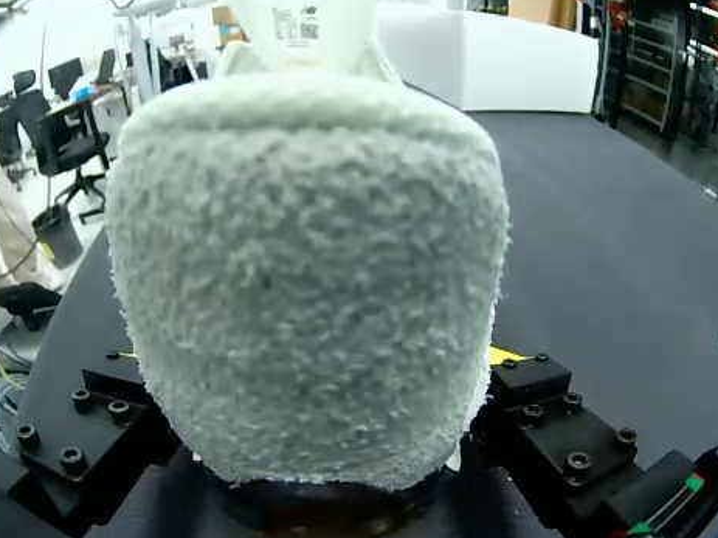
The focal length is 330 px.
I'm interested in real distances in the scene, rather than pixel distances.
distance from pixel <188, 27> to pixel <267, 417> is roughly 475.9 cm
The 3D distance between pixel <563, 200> and pixel <599, 210> comes to 3.6 cm.
Measured from the camera, pixel <599, 210> is 21.7 cm away.
In terms of distance to the camera, between pixel <188, 27> and pixel <53, 222> the larger belongs to pixel <188, 27>.
